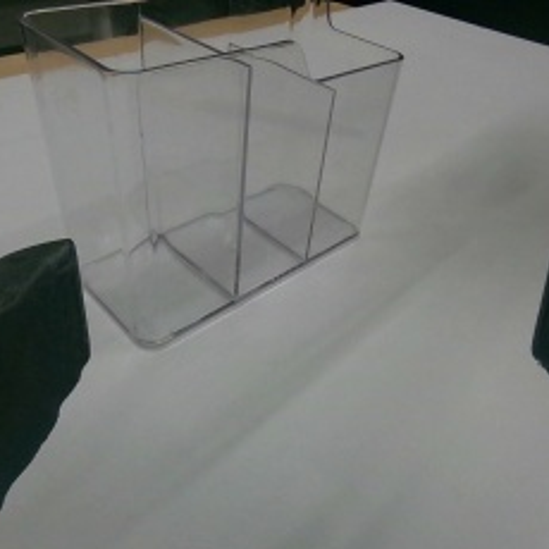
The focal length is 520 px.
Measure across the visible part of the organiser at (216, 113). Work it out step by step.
Actual span ≈ 12.9 cm
Edges: (57, 186), (384, 117)
Span in pixels = √((384 − 57)² + (186 − 117)²) = 334 px
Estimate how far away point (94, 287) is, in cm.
20.2
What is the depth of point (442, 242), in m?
0.262
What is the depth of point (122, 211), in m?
0.152
